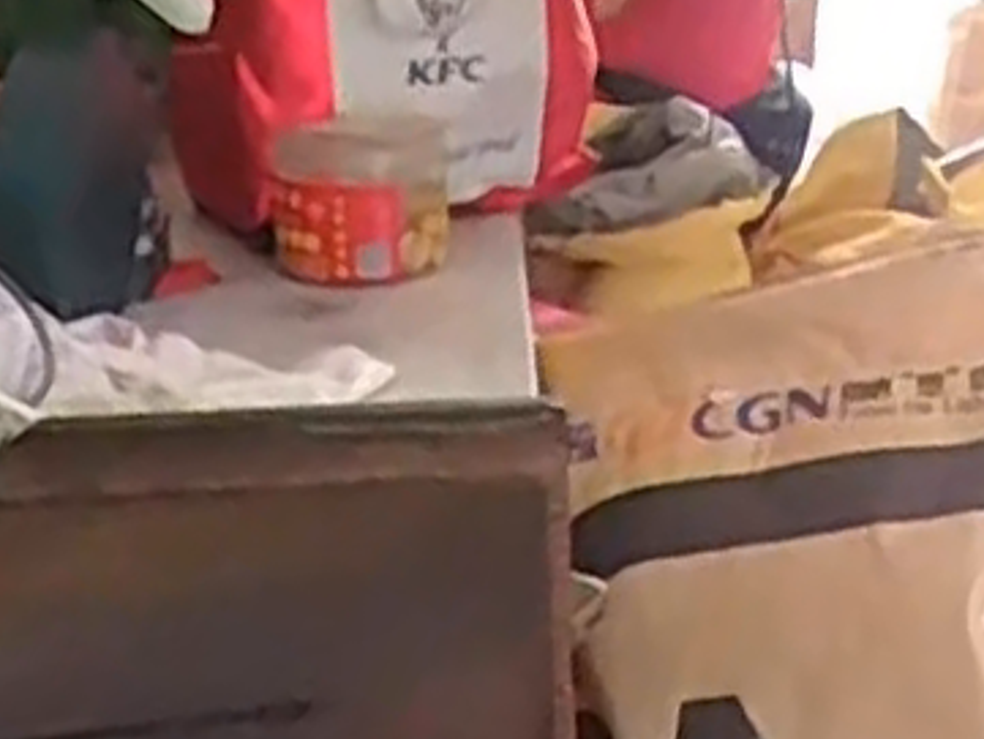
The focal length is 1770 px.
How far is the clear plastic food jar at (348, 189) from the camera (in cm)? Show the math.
Opposite edges: (267, 202), (450, 202)
Real size ~ 10.0 cm
Size in pixels = 450 - 267 = 183 px
Distance from the camera = focal length * real size / size in pixels = 1770 * 10.0 / 183 = 96.7 cm
